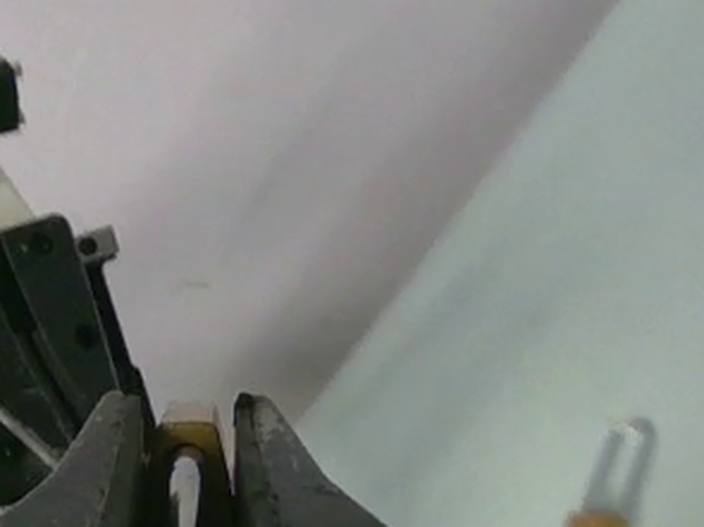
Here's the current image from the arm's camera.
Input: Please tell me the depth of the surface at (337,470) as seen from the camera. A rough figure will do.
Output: 72 cm
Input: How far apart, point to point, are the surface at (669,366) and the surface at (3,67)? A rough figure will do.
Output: 37 cm
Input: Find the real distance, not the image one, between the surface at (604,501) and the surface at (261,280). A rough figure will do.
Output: 39 cm
